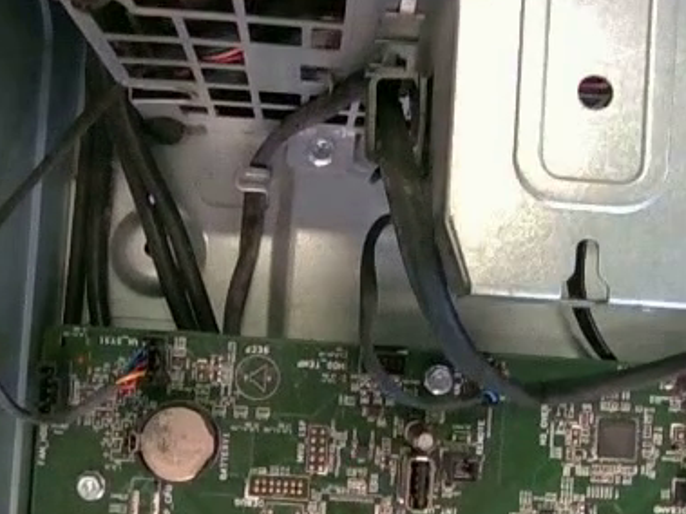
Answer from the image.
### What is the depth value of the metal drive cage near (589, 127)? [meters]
About 0.126 m from the camera.

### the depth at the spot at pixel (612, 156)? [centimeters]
12.6 cm.

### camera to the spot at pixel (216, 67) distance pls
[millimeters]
It's roughly 177 mm from the lens.

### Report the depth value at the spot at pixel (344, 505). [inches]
The depth is 7.7 in.

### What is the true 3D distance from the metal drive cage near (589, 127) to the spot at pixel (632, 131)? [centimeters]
0.7 cm

